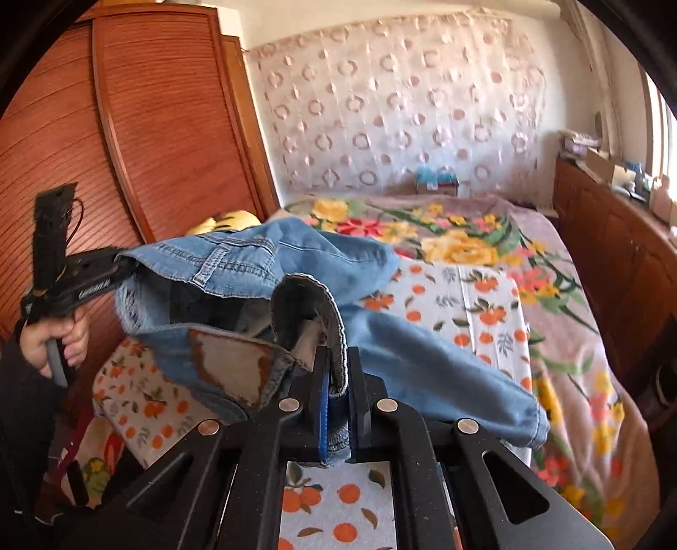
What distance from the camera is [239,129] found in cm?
113.9

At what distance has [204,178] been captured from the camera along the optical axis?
1020 mm

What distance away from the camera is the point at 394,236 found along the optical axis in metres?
1.07

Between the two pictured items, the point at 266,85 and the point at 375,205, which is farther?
the point at 266,85

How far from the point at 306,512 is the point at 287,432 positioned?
222 millimetres

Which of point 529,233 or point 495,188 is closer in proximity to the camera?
point 529,233

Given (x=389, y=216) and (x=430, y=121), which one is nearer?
(x=389, y=216)

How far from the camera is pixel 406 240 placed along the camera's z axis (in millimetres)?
1033

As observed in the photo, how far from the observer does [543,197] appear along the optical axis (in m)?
1.45

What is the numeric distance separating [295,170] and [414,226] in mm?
1473

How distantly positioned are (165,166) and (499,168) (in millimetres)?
2053

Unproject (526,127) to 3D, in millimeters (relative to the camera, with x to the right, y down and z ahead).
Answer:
(1336, -1137, 1205)

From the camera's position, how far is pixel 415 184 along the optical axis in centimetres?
186.7

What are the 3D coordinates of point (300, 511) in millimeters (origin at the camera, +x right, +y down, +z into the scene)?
(-37, 230, 196)

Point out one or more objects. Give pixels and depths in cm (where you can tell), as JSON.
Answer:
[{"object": "orange-print sheet", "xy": [478, 304]}, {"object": "flowered blanket", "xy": [466, 236], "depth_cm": 98.5}]

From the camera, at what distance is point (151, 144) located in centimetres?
71.9

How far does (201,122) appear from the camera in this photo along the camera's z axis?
0.92 metres

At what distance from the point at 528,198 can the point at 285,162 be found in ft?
6.78
